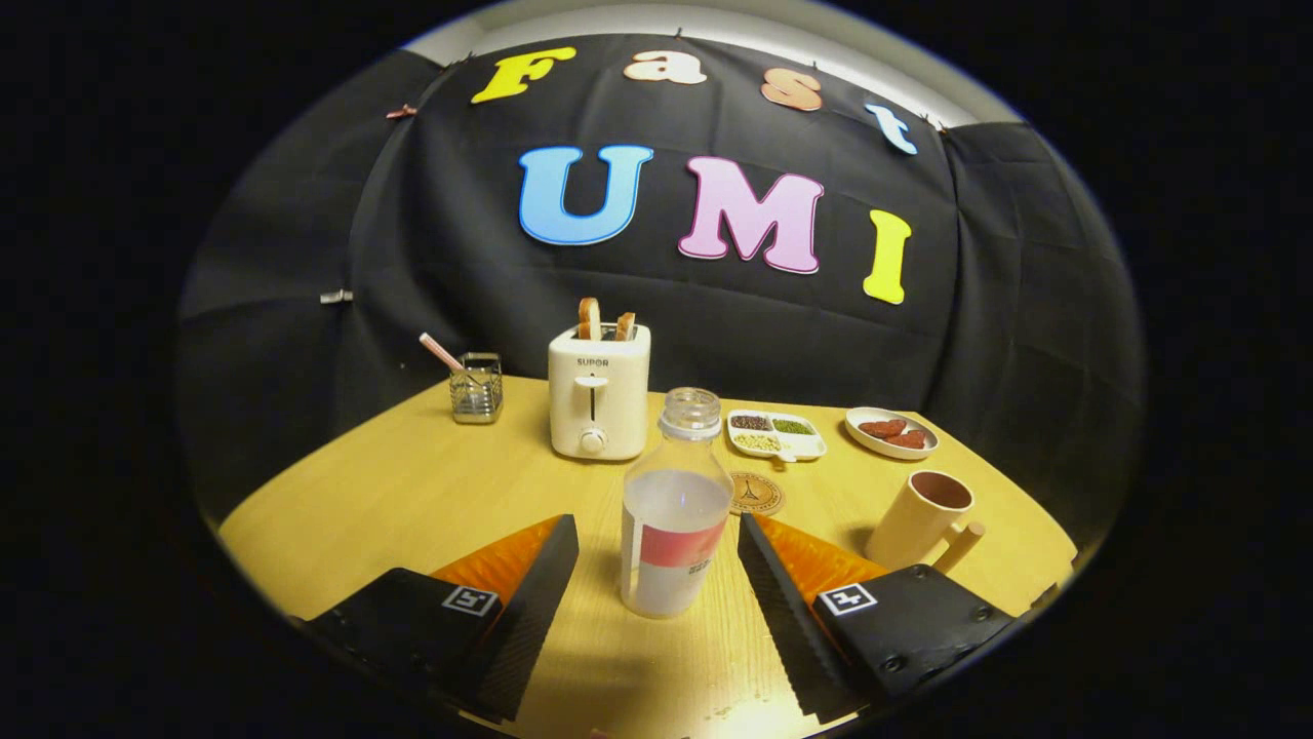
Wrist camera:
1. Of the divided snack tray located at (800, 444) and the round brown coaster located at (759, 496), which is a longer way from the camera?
The divided snack tray.
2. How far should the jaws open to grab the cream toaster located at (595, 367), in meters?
~0.114 meters.
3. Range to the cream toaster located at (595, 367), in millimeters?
~361 millimeters.
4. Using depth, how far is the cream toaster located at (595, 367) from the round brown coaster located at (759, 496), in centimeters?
~24.9 centimeters.
